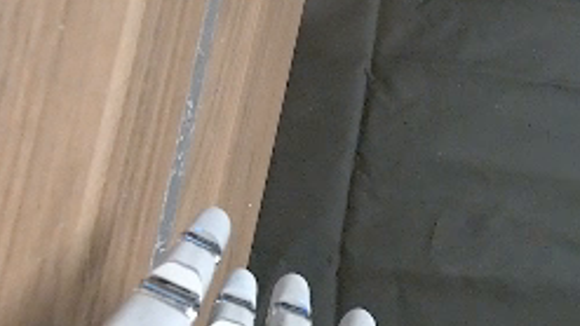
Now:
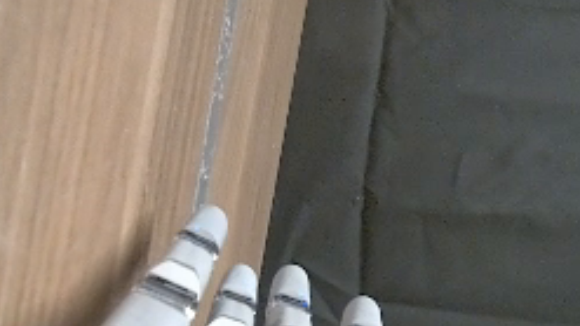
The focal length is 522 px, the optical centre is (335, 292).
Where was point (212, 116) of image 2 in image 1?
[172, 192]
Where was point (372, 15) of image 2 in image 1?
[353, 83]
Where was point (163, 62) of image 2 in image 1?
[110, 154]
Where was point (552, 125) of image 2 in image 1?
[526, 193]
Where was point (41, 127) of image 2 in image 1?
out of view
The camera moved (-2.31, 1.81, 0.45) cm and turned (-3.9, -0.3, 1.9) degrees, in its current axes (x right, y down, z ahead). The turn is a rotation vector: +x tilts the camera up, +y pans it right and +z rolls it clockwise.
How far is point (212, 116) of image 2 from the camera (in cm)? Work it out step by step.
In image 1: (172, 192)
Lens distortion: small, but non-square pixels can throw off triangulation
Estimated depth ≈ 25.9 cm
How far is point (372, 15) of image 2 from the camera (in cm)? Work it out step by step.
In image 1: (353, 83)
Lens distortion: small, but non-square pixels can throw off triangulation
Estimated depth ≈ 51.7 cm
